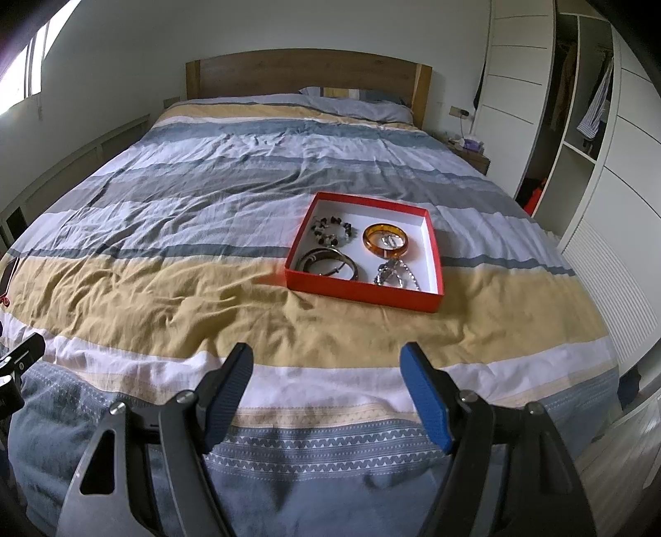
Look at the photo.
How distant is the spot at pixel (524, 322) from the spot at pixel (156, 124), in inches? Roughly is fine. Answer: 73in
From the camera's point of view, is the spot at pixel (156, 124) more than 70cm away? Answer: yes
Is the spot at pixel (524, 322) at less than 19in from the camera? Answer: yes
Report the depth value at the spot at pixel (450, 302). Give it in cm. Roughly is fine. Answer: 33cm
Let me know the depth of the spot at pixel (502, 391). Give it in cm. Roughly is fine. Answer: 23cm
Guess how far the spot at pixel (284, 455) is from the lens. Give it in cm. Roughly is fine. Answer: 18cm
